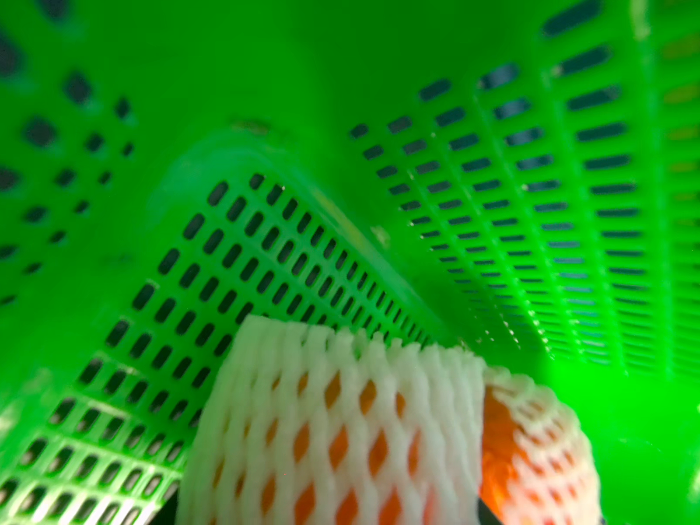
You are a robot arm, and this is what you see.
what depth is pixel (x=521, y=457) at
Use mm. Approx. 104 mm
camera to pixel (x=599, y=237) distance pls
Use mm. Approx. 83 mm
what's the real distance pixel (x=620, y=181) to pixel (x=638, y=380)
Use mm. Approx. 114 mm
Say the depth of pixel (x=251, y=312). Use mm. Approx. 96 mm
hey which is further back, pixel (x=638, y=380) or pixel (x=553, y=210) Pixel (x=638, y=380)
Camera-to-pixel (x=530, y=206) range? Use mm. Approx. 83 mm
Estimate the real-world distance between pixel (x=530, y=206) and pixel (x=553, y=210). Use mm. Approx. 5 mm
